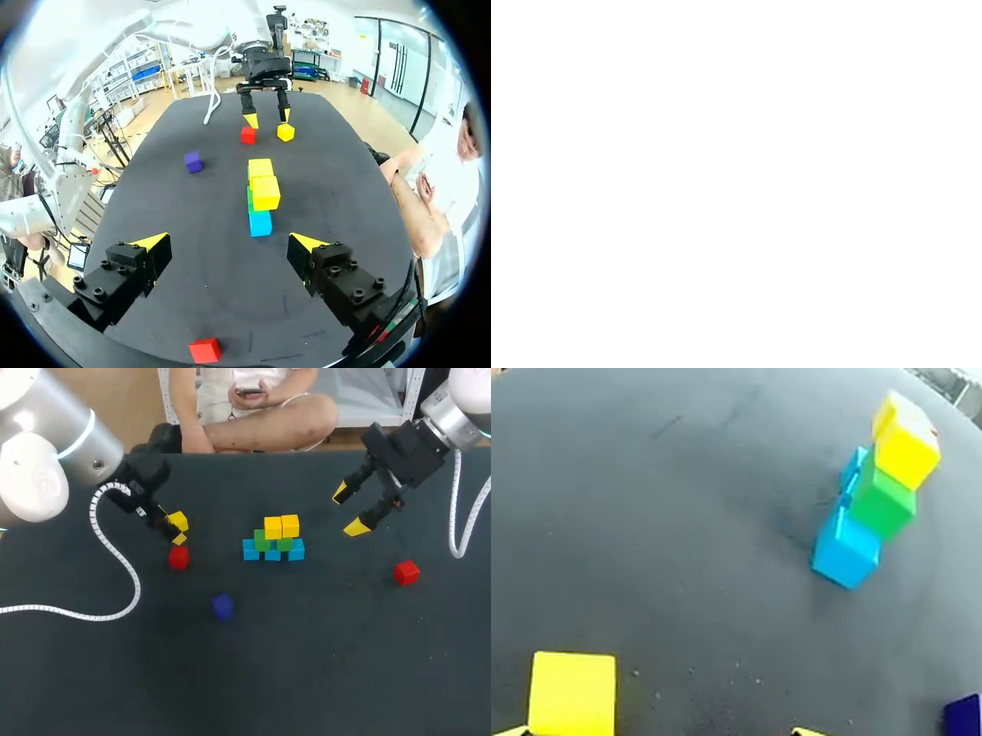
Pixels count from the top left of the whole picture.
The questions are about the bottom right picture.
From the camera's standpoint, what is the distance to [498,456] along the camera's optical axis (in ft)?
0.621

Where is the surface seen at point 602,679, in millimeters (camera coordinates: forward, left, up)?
(110, 46, -45)

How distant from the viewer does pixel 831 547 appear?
19.3 centimetres

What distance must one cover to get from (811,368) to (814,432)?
179 mm

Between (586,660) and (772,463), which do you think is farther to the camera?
(772,463)

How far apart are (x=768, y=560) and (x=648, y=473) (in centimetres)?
9.2

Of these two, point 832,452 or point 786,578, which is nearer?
point 786,578

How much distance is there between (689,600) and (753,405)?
0.694ft

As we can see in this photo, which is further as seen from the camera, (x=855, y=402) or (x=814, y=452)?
(x=855, y=402)

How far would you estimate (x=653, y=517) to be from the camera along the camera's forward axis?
0.195 m

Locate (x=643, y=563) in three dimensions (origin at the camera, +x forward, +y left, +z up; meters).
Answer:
(0.176, 0.048, -0.006)

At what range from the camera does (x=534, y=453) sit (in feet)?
0.653

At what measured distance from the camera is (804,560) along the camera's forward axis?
213 mm

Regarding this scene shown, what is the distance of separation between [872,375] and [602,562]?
555 millimetres

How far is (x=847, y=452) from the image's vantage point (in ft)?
1.018

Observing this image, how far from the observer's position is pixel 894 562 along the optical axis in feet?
0.796

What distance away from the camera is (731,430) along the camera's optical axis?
26.9cm
